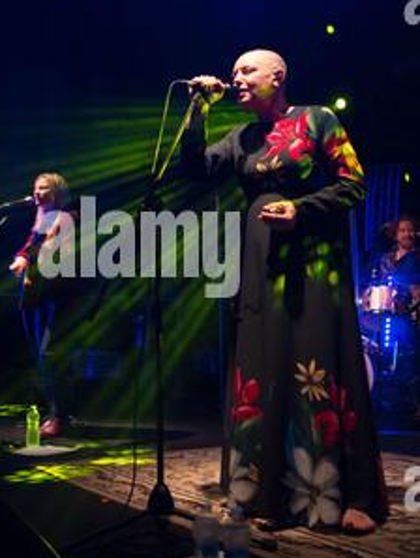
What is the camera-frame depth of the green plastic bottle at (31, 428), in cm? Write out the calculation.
Opposite edges: (32, 405), (32, 446)
Real size parallel to the image plane ~ 29.0 cm
Apparent size = 446 - 405 = 41 px
Focal length ~ 730 px
Distance = focal length * real size / apparent size = 730 * 29.0 / 41 = 516.3 cm
